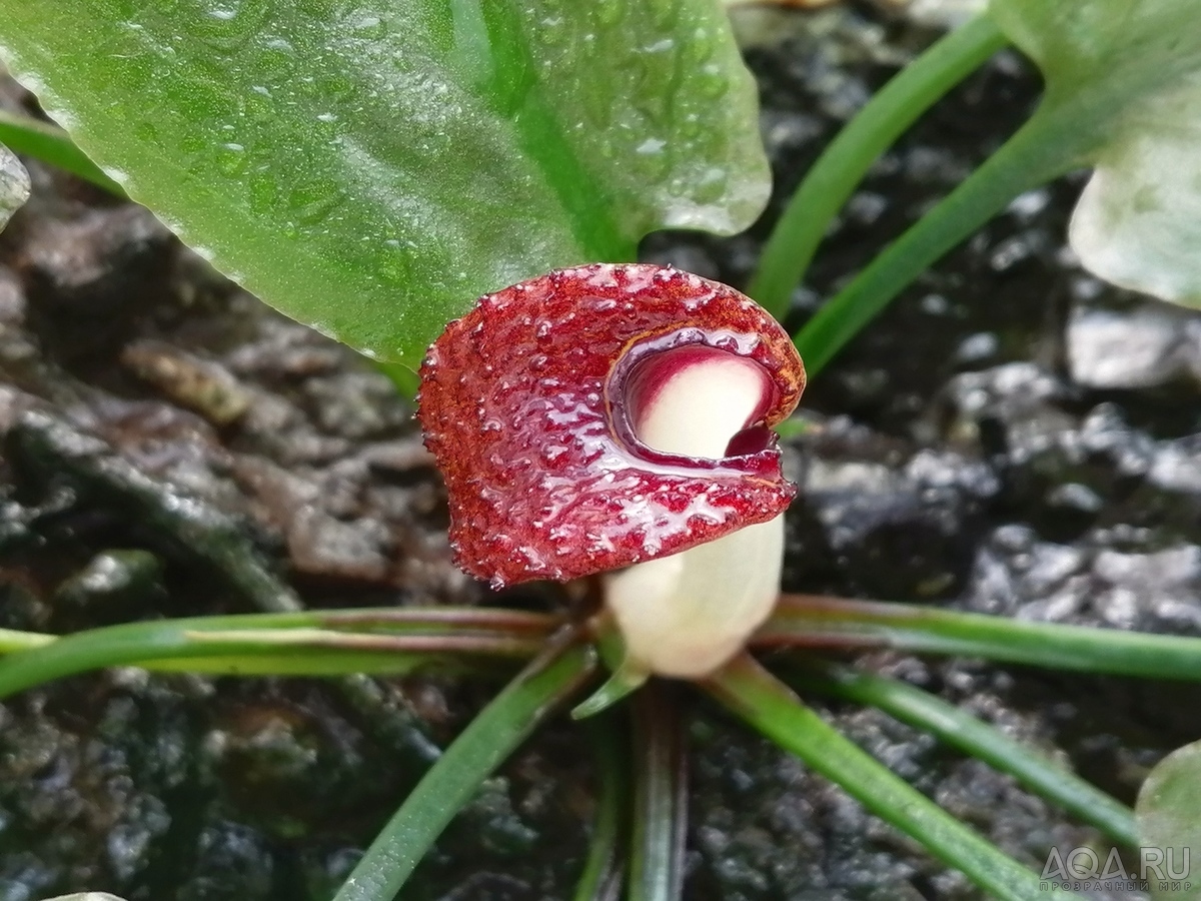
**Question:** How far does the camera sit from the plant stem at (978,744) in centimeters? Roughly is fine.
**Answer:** around 10 centimeters

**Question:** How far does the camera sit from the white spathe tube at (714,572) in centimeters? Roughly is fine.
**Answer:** around 10 centimeters

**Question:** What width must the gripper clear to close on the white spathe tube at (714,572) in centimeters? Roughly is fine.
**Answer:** around 1 centimeter

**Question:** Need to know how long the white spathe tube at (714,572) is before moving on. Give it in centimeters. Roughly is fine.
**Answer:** around 2 centimeters

